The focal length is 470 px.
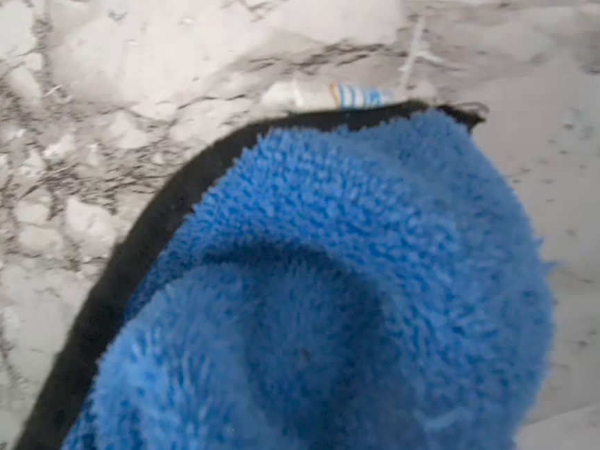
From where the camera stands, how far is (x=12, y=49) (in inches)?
10.66

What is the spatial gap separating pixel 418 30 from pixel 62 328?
0.674ft

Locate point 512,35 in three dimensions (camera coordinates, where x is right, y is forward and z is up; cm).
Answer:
(7.6, 18.4, 6.5)

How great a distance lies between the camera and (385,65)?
0.644ft

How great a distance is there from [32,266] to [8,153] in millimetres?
69

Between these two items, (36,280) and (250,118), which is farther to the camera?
(36,280)

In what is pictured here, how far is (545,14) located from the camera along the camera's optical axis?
182 millimetres

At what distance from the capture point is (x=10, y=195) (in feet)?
0.817

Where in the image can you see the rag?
[336, 363]

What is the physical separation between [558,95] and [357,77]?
0.071m

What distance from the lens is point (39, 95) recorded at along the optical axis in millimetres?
256

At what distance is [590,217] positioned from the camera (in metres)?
0.165

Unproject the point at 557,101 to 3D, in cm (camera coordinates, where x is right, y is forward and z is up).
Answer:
(8.7, 17.5, 4.0)

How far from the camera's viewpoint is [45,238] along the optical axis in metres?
0.235

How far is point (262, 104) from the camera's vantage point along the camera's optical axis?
0.210 metres

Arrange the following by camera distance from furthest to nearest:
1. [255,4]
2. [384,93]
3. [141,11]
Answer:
[141,11]
[255,4]
[384,93]

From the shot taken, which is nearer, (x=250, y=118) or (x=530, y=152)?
(x=530, y=152)

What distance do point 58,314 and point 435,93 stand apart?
0.647ft
